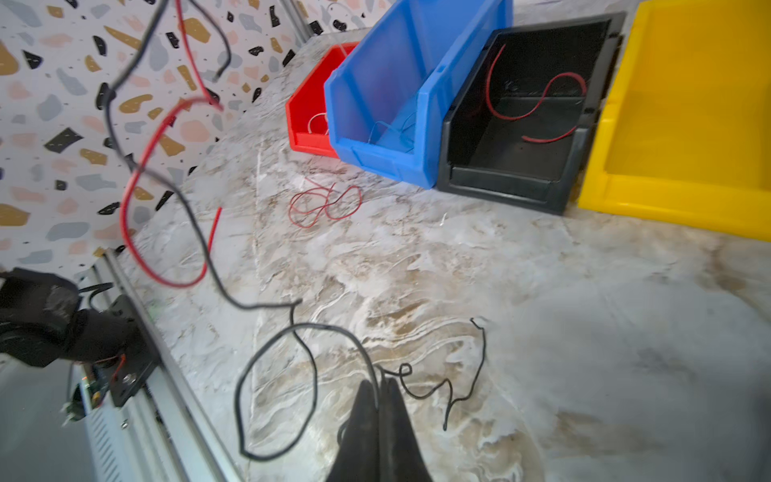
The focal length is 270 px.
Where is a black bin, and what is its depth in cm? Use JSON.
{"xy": [504, 161], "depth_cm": 30.9}
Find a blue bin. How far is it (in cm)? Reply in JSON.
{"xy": [397, 82], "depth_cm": 40.7}
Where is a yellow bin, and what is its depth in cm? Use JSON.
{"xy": [681, 153], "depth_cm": 24.1}
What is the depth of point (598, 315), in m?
0.210
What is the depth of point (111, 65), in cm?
54.0
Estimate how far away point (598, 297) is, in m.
0.215
